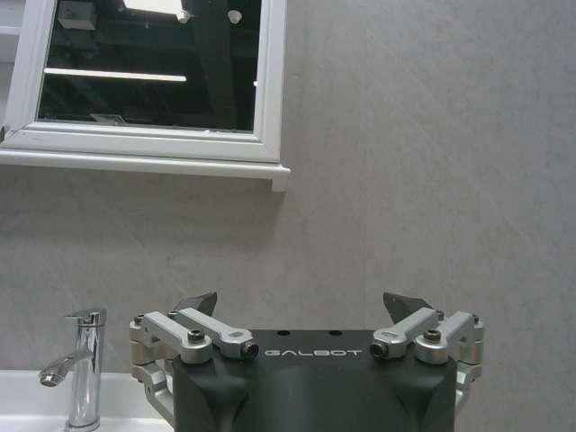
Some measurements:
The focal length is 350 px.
Q: Which of the spot at (212, 72) and the spot at (417, 55) is at the front, depth-wise? Reply in plain English.
A: Of the spot at (212, 72) and the spot at (417, 55), the shallower in depth is the spot at (212, 72).
Q: How far does the camera sit from the spot at (363, 23) in centimeters? No need to be exact. Reply in plain English.
A: Seen from the camera, the spot at (363, 23) lies at a depth of 80 centimeters.
Q: Where along the depth axis is the spot at (394, 143), counting from the camera in centimeters? No need to be exact. Reply in plain English.
A: Relative to the camera, the spot at (394, 143) sits at a depth of 76 centimeters.
Q: In this picture, how far from the camera is the spot at (543, 106) in centimeters? No need to be exact. Reply in plain English.
A: The camera depth at the spot at (543, 106) is 79 centimeters.
Q: Please tell me the depth of the spot at (29, 355) as seen from the camera. Give it in centimeters. No need to be exact. Reply in plain English.
A: From the look of it, the spot at (29, 355) is 65 centimeters from the camera.
Q: how far away is the spot at (394, 143) from the spot at (83, 214)
Give it in centimeters. No need to be exact. Reply in plain English.
A: The straight-line distance between the spot at (83, 214) and the spot at (394, 143) is 66 centimeters.
Q: Compute the norm of the vector from the spot at (212, 72) to the spot at (29, 355). Give it in centimeters. No need to be exact. Reply in plain English.
A: As the crow flies, the spot at (212, 72) to the spot at (29, 355) is 63 centimeters.
